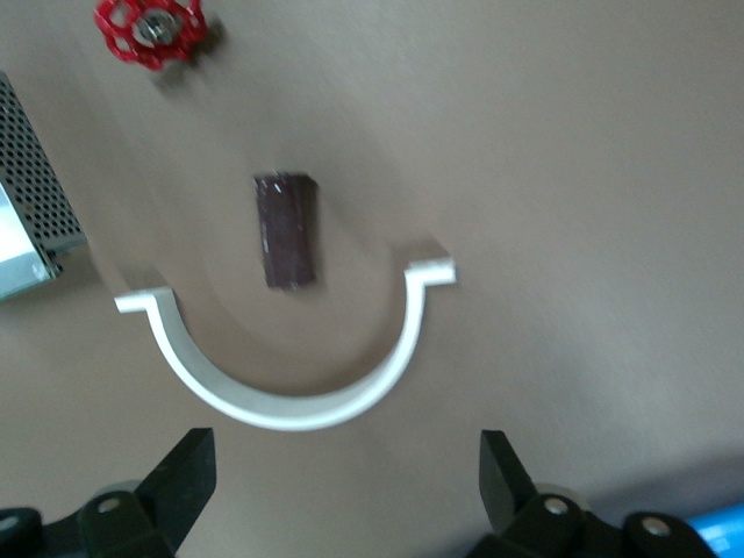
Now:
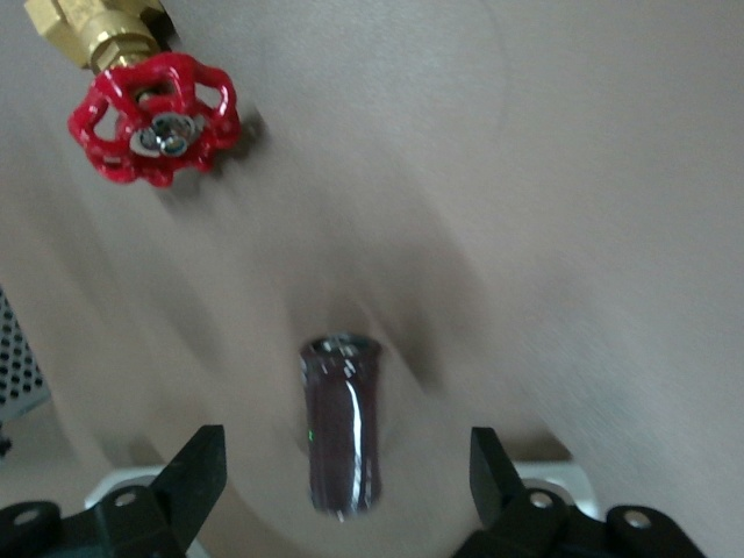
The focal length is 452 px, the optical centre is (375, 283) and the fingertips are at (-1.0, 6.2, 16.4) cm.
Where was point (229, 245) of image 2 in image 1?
[205, 119]
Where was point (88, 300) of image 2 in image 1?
[109, 166]
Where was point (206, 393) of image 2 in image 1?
[195, 232]
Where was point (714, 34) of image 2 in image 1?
out of view
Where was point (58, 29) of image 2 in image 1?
out of view
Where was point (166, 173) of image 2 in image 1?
[158, 59]
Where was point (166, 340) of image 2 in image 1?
[165, 193]
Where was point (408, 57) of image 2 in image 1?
out of view
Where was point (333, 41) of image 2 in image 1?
out of view
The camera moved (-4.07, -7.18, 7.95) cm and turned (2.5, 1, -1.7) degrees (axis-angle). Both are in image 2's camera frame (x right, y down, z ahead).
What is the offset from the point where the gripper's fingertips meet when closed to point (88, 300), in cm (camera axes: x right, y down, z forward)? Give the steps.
Same point in image 1: (109, 166)
Lens distortion: small
With the camera's turn undone = (109, 166) rotated by (-2.5, -1, 1.7) degrees = (105, 178)
Parallax in y = 178 - 300 = -122 px
Pixels from centre = 178 - 283 = -105 px
Depth = (focal length * move down - pixels from centre * move ahead) / parallax = (452 * (-7.18) - (-105) * 7.95) / (-122) = (-3245.36 - (-834.75)) / (-122) = -2410.61 / (-122) = 19.8 cm
Right of the camera = (x - centre x) * depth / focal length = (88 - 375) * 19.8 / 452 = -12.6 cm
Down from the camera = (y - centre y) * depth / focal length = (300 - 283) * 19.8 / 452 = 0.7 cm
Offset = (right, down, depth) - fingertips = (-12.6, 0.7, 19.8) - (-1.0, 6.2, 16.4) = (-11.6, -5.5, 3.4) cm
Between the fingers? no
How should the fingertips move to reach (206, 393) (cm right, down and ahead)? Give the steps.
Same point in image 1: (195, 232)
Lens distortion: small
With the camera's turn undone = (195, 232) rotated by (-2.5, -1, 1.7) degrees = (188, 246)
Parallax in y = 246 - 393 = -147 px
Pixels from centre = 246 - 283 = -37 px
Depth = (focal length * move down - pixels from centre * move ahead) / parallax = (452 * (-7.18) - (-37) * 7.95) / (-147) = (-3245.36 - (-294.15)) / (-147) = -2951.21 / (-147) = 20.1 cm
Right of the camera = (x - centre x) * depth / focal length = (206 - 375) * 20.1 / 452 = -7.5 cm
Down from the camera = (y - centre y) * depth / focal length = (393 - 283) * 20.1 / 452 = 4.9 cm
Offset = (right, down, depth) - fingertips = (-7.5, 4.9, 20.1) - (-1.0, 6.2, 16.4) = (-6.5, -1.3, 3.7) cm
Between the fingers? no
